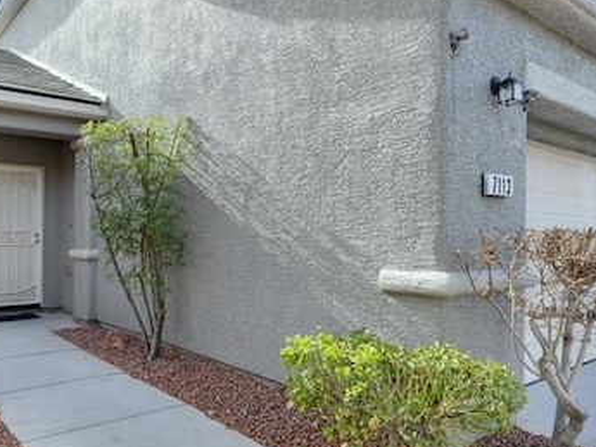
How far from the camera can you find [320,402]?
12.3 feet

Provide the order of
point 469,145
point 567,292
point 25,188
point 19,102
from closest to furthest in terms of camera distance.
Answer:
point 567,292 → point 469,145 → point 19,102 → point 25,188

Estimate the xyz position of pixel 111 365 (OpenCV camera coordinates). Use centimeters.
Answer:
(-246, 186, 634)

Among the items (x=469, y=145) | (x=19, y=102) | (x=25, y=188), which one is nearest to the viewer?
(x=469, y=145)

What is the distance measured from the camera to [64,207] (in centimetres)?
967

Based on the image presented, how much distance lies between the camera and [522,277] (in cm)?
483

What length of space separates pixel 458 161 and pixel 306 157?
148cm

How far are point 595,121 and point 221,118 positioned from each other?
14.2 ft

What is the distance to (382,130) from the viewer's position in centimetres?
475

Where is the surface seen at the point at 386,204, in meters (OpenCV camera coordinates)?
(0.76, -0.17, 4.72)

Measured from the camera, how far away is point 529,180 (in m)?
6.30

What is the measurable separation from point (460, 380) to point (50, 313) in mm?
8478

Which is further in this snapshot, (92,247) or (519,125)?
(92,247)

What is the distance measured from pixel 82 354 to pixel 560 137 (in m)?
6.80

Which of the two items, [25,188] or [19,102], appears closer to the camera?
[19,102]

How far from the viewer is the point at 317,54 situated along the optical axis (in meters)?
5.24

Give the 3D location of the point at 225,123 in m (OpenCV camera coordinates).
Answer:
(-0.91, -1.22, 6.15)

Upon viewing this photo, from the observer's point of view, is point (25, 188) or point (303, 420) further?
point (25, 188)

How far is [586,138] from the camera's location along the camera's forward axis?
721 centimetres

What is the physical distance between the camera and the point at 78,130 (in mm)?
8040

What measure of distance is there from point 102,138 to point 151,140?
25.4 inches

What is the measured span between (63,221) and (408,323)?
7.74 metres

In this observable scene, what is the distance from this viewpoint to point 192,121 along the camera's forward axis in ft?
21.6
